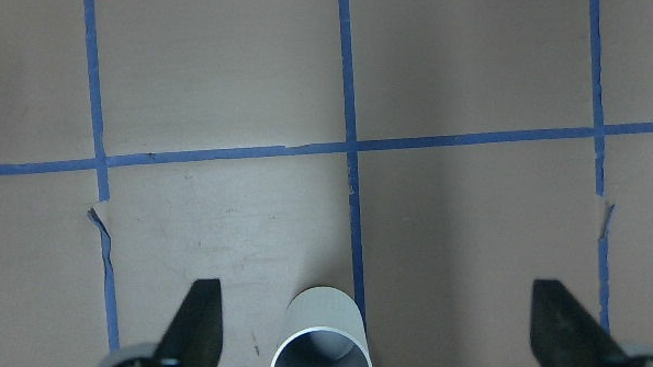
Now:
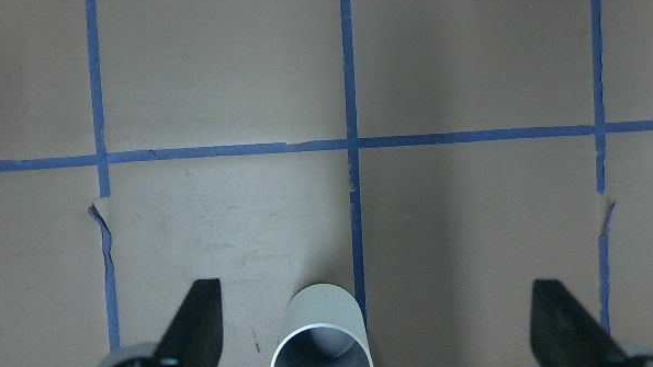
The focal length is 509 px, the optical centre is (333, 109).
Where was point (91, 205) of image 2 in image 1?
[90, 208]
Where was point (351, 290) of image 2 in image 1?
[351, 293]
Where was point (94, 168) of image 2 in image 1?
[93, 171]
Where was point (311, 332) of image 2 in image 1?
[310, 335]
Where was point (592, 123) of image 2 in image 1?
[591, 125]
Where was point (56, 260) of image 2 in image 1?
[55, 263]
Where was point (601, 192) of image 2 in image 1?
[601, 194]
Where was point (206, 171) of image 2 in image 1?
[206, 174]
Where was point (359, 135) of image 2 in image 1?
[358, 138]
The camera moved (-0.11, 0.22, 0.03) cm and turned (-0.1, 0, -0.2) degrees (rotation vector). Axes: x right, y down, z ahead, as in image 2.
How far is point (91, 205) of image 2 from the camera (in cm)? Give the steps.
Match in image 1: (90, 208)
Lens distortion: small
Corrected for the turn = (90, 208) rotated by (0.1, 0, 0.2) degrees = (90, 206)
Disparity in x = 90 - 91 = -1 px, too small to triangulate
Depth: about 48.5 cm
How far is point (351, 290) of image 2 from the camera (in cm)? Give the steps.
Match in image 1: (351, 293)
Lens distortion: small
Corrected for the turn = (351, 293) rotated by (0.1, 0, 0.2) degrees = (350, 292)
Disparity in y = 292 - 290 = 2 px, too small to triangulate
Depth: about 49.3 cm
